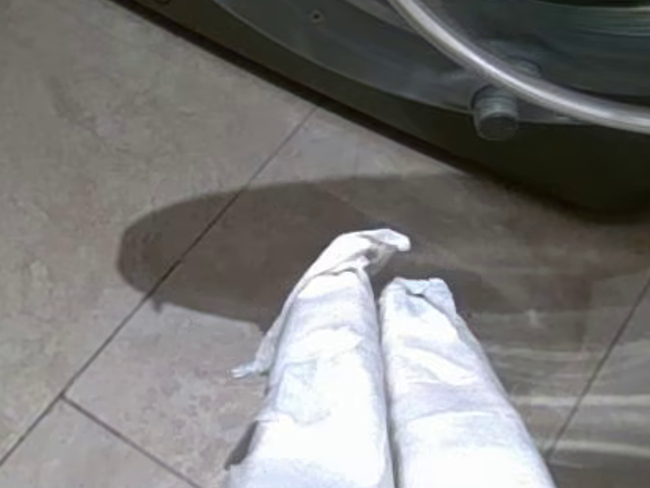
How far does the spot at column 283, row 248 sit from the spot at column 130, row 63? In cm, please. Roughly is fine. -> 26
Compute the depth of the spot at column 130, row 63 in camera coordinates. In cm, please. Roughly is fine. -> 100
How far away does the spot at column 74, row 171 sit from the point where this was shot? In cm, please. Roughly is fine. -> 92
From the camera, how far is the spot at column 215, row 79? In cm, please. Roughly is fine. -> 100
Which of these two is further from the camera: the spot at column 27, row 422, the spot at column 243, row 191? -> spot at column 243, row 191
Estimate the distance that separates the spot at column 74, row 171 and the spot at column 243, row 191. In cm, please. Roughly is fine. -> 15
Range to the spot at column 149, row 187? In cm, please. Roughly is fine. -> 92
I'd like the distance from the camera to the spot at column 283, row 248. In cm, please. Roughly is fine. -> 89
